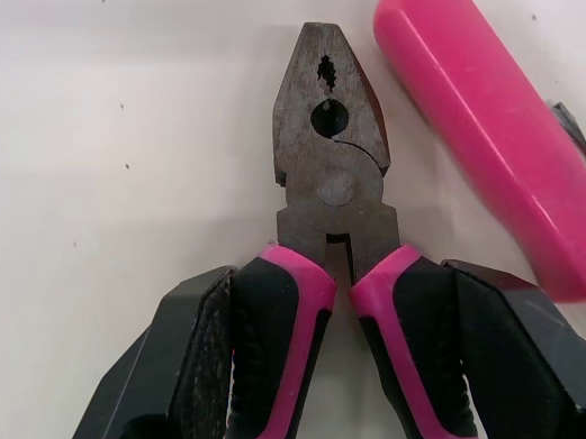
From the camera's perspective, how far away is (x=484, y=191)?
0.108m

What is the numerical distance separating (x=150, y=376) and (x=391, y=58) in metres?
0.092

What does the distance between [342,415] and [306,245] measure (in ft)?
0.137

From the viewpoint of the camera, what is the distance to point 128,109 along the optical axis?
0.380 feet

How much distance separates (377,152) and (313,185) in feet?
0.054

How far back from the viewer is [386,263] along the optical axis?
0.090 meters

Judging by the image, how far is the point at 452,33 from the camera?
0.102m

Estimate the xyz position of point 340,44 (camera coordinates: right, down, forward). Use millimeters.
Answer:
(11, -41, 104)

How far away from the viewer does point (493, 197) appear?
0.346 feet

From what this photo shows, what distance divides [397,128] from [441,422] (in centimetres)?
7.2

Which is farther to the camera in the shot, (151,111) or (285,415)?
(151,111)

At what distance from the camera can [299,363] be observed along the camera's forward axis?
84 mm

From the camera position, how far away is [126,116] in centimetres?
11.6

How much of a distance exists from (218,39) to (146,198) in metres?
0.046

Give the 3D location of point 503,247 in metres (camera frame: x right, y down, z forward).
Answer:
(0.053, 0.007, 0.110)

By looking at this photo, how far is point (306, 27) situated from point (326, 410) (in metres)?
0.091

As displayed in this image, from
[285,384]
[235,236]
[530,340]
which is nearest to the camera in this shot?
[530,340]

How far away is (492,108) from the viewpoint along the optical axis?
10.0cm

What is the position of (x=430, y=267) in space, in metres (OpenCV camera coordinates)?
(0.027, 0.010, 0.088)

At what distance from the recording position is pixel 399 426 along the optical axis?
10.1 centimetres

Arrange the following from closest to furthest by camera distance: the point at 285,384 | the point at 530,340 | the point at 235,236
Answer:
the point at 530,340
the point at 285,384
the point at 235,236

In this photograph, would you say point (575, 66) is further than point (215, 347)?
Yes

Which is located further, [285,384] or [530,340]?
[285,384]
